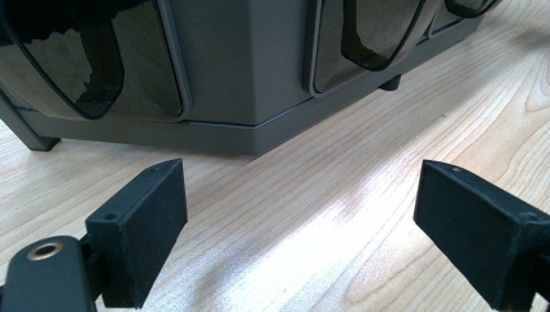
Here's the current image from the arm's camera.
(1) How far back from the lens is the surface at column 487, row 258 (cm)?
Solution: Around 6.5 centimeters
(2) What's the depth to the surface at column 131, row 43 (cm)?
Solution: Around 9.8 centimeters
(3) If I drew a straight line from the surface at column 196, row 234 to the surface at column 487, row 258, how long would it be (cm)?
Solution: Around 9.9 centimeters
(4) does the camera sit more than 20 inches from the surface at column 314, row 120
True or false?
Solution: False
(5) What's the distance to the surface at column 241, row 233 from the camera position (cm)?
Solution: Around 11.9 centimeters
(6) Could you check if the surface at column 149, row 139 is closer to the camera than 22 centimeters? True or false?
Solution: True
